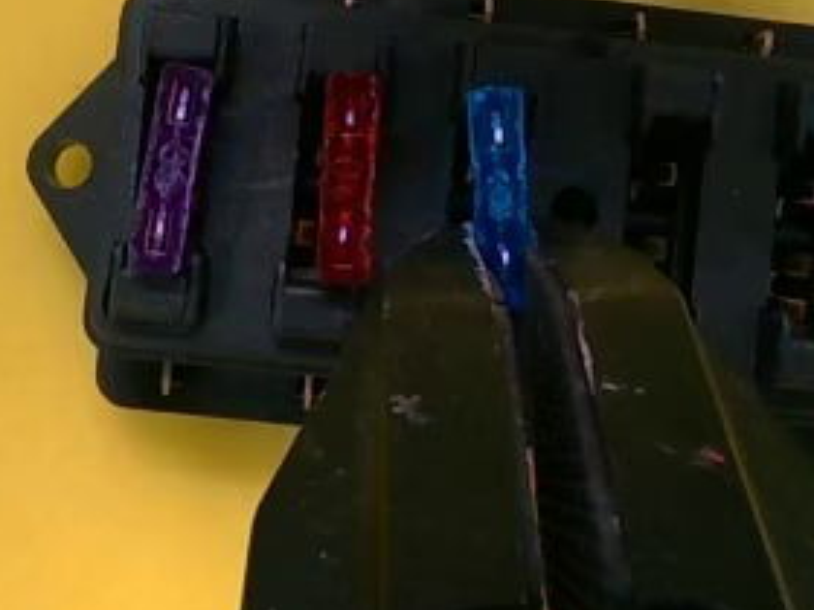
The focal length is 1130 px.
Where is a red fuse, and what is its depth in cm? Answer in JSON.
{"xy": [350, 126], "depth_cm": 11.2}
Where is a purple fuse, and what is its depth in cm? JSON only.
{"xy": [181, 97], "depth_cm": 11.1}
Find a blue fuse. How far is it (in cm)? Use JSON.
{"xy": [498, 106], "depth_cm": 10.5}
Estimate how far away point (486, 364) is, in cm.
7.1
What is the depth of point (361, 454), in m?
0.066
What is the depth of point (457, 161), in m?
0.115
